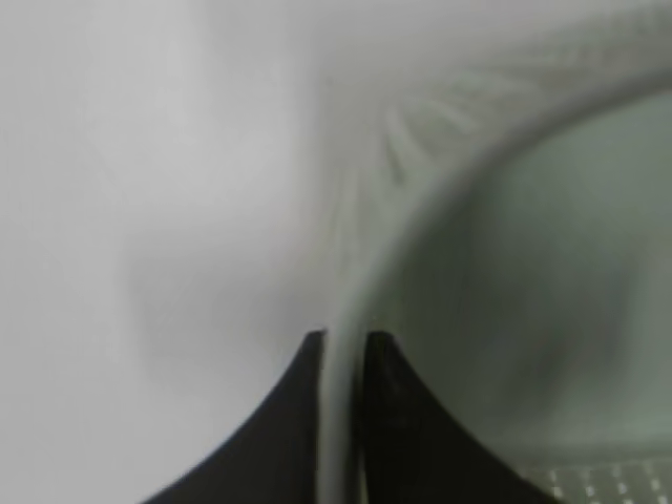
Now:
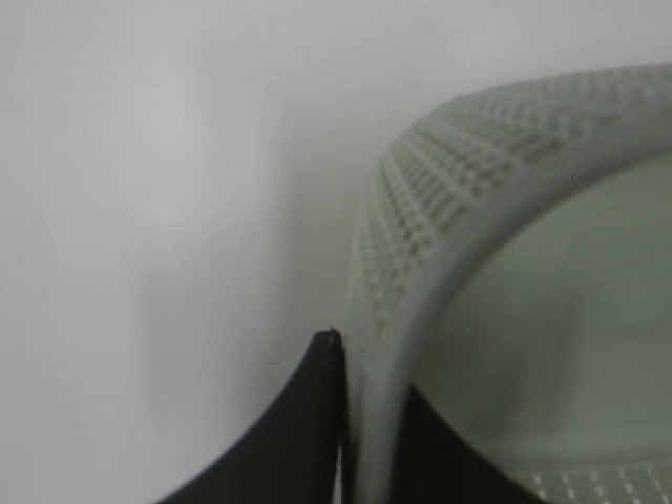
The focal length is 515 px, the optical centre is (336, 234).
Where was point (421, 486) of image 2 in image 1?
on the gripper
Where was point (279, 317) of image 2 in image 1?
hidden
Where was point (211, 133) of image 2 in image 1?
[222, 191]
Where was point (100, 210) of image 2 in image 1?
[100, 281]
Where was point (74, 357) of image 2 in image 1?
[90, 426]
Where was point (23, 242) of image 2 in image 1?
[20, 318]
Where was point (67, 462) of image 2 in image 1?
out of view
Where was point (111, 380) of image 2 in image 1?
[133, 446]
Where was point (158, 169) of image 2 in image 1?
[162, 234]
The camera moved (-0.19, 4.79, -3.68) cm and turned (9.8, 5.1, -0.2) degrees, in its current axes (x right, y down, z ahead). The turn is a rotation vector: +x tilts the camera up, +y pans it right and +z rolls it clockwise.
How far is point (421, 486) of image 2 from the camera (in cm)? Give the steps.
Match in image 1: it moves with the camera, so can't triangulate
Depth ≈ 6.4 cm
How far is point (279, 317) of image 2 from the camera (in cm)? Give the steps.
Match in image 1: hidden, so can't triangulate
Depth ≈ 20.4 cm
